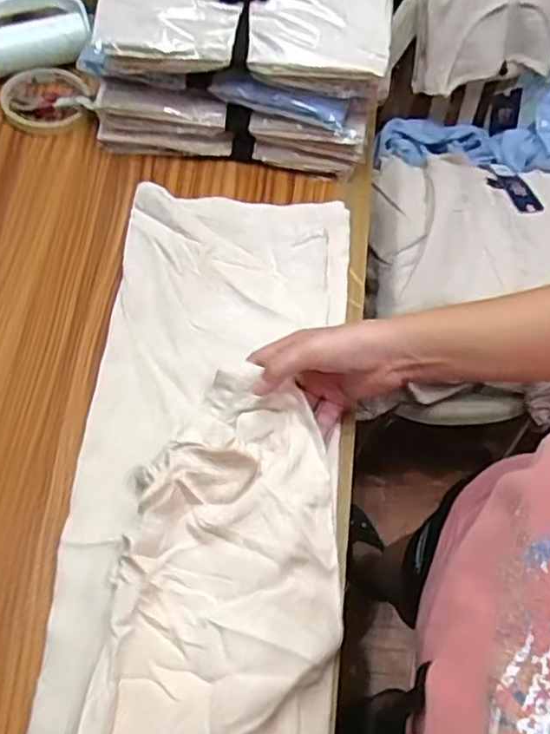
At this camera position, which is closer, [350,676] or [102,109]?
[102,109]

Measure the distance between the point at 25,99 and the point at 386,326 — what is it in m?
0.475

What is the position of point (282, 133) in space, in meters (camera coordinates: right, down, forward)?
(0.007, -0.218, 0.631)

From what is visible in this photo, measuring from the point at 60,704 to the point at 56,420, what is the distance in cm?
22.7

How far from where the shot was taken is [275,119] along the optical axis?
0.622m

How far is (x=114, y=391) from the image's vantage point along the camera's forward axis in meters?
0.531

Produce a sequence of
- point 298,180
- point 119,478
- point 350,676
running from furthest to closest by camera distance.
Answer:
point 350,676, point 298,180, point 119,478

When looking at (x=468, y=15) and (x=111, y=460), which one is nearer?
(x=111, y=460)

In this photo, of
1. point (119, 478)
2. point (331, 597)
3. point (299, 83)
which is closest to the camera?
point (331, 597)

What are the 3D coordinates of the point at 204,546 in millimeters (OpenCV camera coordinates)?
(-52, 132, 453)

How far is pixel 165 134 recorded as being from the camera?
0.646m

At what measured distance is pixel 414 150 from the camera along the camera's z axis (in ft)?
3.509

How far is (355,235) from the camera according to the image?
65.2 centimetres

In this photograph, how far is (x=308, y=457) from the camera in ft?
1.537

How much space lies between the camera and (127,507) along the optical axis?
0.477m

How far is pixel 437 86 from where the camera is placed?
1.030 meters

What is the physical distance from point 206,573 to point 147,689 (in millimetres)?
86

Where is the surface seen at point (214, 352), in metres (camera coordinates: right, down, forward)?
(-0.052, -0.010, 0.546)

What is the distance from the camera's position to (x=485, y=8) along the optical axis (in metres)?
0.951

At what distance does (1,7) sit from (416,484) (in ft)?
3.735

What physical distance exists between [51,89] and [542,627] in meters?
0.689

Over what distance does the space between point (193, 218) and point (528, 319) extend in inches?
12.69

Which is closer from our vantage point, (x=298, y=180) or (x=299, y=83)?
(x=299, y=83)
